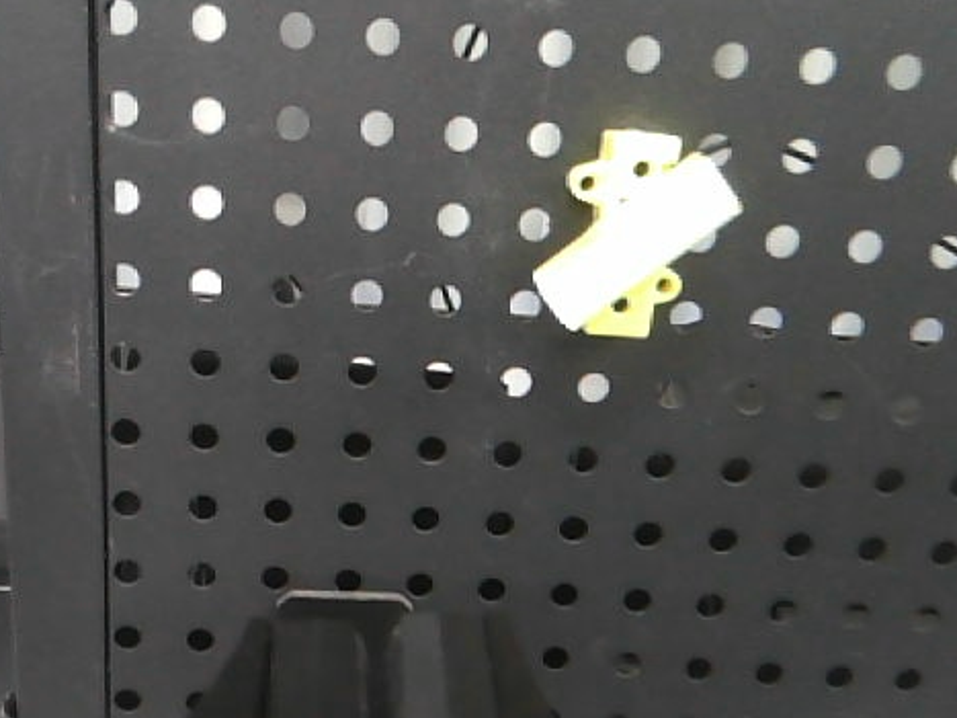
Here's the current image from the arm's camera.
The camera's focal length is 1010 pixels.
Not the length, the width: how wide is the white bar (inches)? It's about 0.5 inches across.
